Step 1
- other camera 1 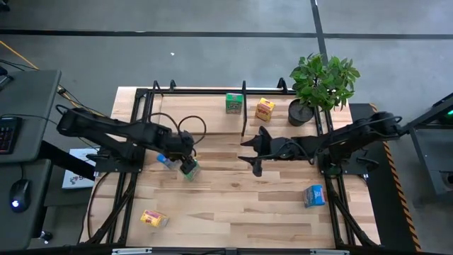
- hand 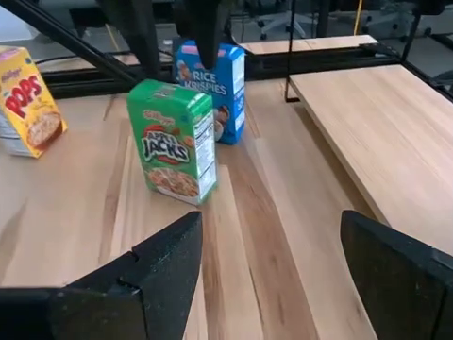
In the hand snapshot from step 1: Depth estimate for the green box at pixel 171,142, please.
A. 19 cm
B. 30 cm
B
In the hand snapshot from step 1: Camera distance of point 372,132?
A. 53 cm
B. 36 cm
B
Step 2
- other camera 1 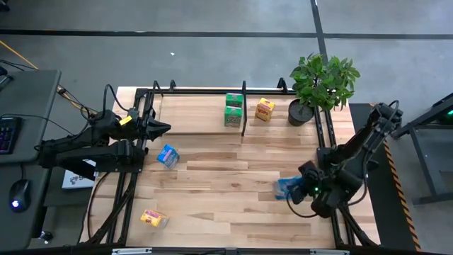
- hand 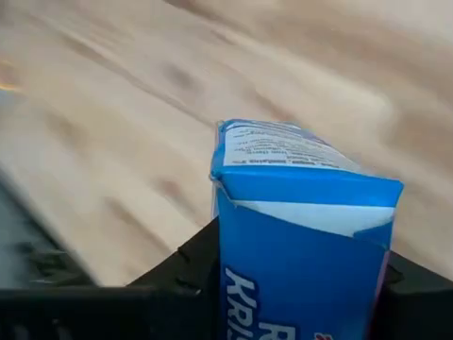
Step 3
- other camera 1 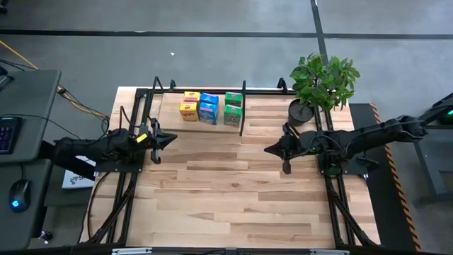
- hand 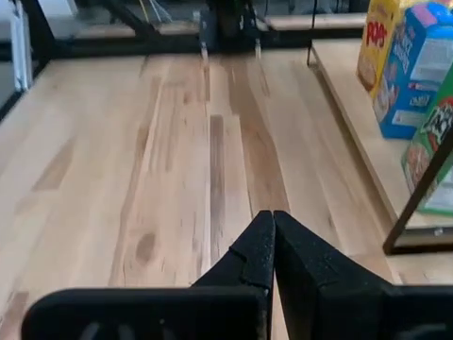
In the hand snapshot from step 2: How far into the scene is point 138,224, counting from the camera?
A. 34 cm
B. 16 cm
A
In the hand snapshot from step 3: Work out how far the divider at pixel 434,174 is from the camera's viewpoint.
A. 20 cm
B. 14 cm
A
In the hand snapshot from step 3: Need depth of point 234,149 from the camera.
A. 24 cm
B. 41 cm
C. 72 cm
B
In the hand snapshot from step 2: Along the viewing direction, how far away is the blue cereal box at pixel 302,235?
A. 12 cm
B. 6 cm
B
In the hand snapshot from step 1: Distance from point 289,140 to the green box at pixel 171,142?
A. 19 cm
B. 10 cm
A
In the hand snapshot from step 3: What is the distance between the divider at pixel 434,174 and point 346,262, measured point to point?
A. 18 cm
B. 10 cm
A
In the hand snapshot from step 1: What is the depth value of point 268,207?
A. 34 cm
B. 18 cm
A
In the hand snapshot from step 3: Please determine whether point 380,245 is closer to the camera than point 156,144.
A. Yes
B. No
A
